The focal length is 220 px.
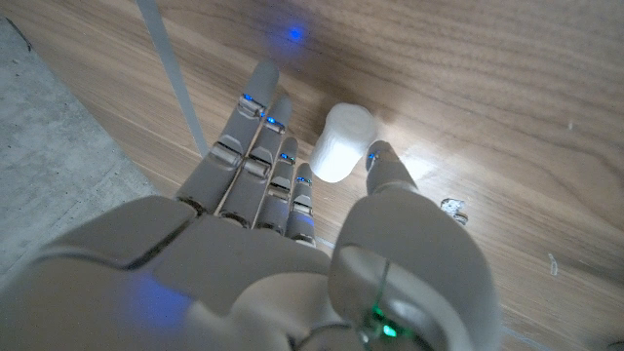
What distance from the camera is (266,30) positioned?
0.433 ft

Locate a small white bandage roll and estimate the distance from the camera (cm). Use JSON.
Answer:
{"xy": [343, 143], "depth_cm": 13.4}

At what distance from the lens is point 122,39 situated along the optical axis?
0.614 ft

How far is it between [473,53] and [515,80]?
24mm

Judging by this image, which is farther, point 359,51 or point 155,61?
point 155,61

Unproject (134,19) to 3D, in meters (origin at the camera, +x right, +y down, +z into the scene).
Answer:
(-0.132, -0.114, 0.165)

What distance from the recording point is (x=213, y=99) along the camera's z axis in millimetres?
199

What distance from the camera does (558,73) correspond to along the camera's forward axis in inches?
3.75

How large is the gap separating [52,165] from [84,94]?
0.129 m

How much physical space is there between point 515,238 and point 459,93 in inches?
5.66

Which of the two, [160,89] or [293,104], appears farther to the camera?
[160,89]

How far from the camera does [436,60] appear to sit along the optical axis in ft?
0.359

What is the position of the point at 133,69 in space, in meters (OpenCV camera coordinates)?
(-0.172, -0.101, 0.213)

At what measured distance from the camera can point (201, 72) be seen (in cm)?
17.9

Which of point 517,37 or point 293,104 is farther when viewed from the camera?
point 293,104

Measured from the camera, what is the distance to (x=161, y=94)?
0.739 feet

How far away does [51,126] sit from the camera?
1.027 ft

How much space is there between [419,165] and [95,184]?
0.546 metres
